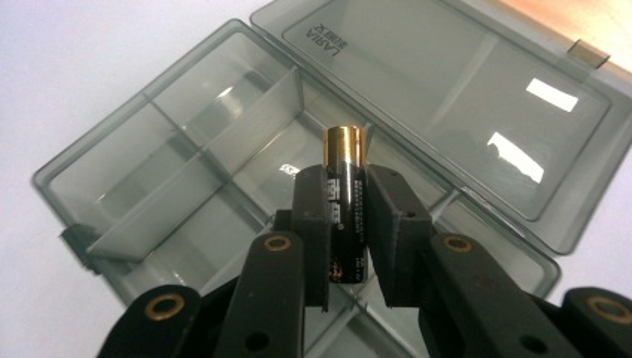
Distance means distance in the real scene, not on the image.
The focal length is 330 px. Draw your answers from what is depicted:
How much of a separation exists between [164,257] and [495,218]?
163 millimetres

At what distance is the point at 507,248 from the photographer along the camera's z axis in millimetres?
166

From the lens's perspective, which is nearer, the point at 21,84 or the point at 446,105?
the point at 446,105

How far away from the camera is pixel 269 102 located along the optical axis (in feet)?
0.540

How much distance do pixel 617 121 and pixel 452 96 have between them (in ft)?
0.303

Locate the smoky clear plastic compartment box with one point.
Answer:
(179, 194)

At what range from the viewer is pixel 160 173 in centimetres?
18.9

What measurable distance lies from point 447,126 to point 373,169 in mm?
113

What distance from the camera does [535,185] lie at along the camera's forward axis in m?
0.173

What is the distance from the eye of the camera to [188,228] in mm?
177

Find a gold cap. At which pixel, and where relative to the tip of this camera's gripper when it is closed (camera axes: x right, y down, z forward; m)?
[345, 145], offset (0.000, -0.017, -0.014)

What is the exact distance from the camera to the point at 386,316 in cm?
15.8

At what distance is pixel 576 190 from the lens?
170 millimetres

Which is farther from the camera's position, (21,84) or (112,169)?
(21,84)

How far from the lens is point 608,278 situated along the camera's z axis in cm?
16.1

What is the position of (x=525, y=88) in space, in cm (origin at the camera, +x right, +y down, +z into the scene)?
(12.8, -5.5, 19.7)

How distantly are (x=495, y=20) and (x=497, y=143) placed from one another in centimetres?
9.2

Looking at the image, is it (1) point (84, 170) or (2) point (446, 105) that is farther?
(2) point (446, 105)

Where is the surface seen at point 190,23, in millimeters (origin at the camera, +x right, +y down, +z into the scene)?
(-89, -110, 228)
